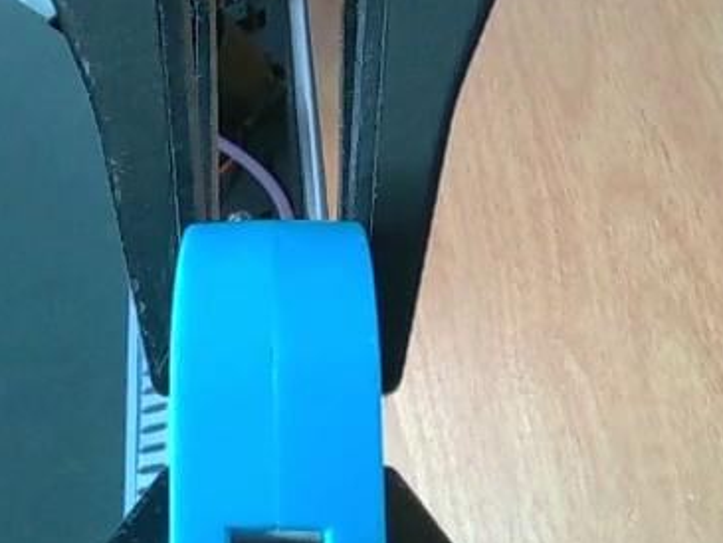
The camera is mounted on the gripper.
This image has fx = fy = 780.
Operator: Please report the distance between the lens and the surface at x=98, y=423.
Robot: 44.5 cm
Operator: Which of these is closer to the viewer: the surface at x=531, y=10 or the surface at x=654, y=149?
Robot: The surface at x=654, y=149
Operator: Is the surface at x=640, y=333 at a shallower depth than the surface at x=298, y=48? Answer yes or no.
Robot: Yes
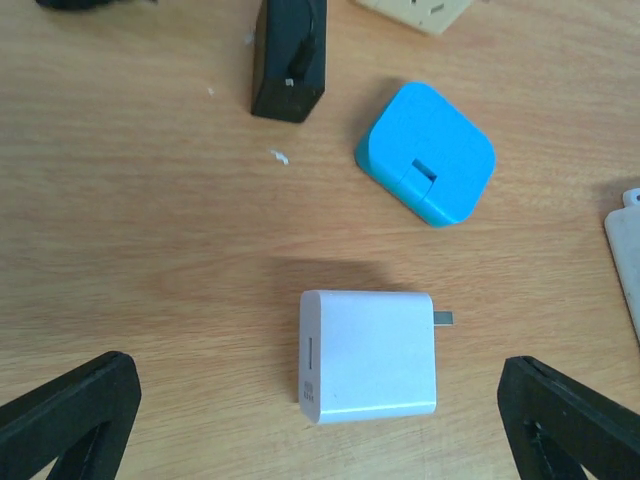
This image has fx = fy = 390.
Operator: Please report the distance between the lens and the surface at x=233, y=119.
Robot: 17.8 cm
Operator: Which of these is closer to the viewer: the surface at x=575, y=156 or the surface at x=185, y=215?
Robot: The surface at x=185, y=215
Operator: Is the surface at x=616, y=149 at a shallower depth than the surface at x=37, y=18? Answer yes or no.
Robot: No
